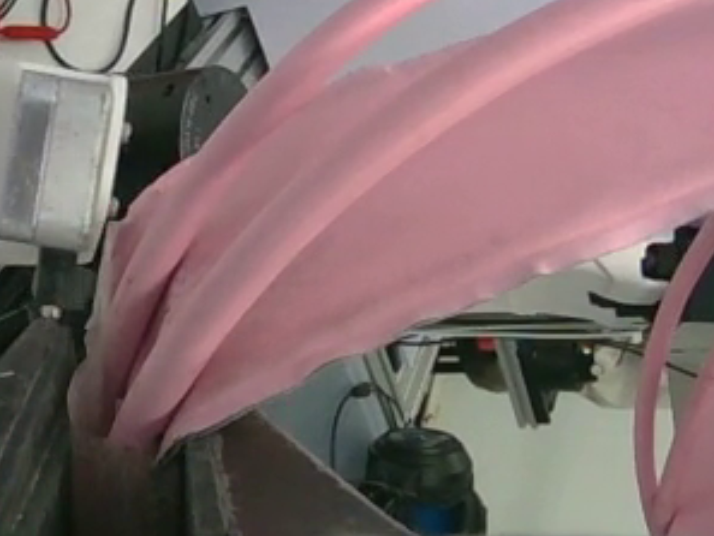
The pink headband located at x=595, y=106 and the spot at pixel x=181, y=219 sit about four centimetres from each other.
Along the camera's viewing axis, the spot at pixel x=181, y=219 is eleven centimetres out.
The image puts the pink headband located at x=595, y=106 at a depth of eleven centimetres.
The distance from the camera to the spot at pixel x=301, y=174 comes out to eleven centimetres.
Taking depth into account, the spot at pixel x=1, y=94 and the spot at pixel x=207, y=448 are twenty-one centimetres apart.
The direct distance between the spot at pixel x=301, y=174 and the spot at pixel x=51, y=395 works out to four centimetres.
